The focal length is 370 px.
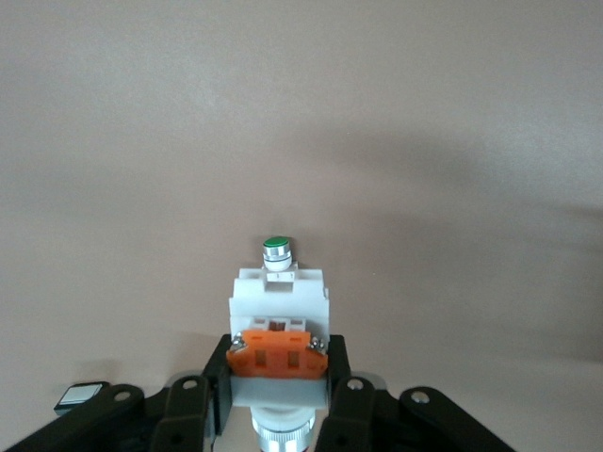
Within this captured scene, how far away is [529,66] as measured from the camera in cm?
32.5

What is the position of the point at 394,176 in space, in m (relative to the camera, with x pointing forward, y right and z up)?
(0.357, 0.088, 0.052)

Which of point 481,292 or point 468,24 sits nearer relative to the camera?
point 468,24

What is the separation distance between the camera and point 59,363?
1.417 ft

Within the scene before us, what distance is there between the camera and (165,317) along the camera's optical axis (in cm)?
41.0

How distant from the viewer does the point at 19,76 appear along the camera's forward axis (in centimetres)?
34.0

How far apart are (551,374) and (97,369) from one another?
0.531m

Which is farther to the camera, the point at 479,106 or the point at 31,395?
the point at 31,395

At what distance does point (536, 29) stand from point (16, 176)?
0.513 m

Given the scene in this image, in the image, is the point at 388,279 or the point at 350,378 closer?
the point at 350,378

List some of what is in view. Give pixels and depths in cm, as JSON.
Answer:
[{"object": "red button", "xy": [279, 325], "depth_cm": 14.6}]

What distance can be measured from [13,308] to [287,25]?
16.75 inches

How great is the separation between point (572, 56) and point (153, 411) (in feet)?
1.350

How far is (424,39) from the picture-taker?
32.2 centimetres

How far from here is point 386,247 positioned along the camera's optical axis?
0.378 m

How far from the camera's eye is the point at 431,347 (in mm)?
410

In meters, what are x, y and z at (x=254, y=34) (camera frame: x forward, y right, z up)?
(0.325, -0.044, 0.175)

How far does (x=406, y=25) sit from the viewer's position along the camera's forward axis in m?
0.319
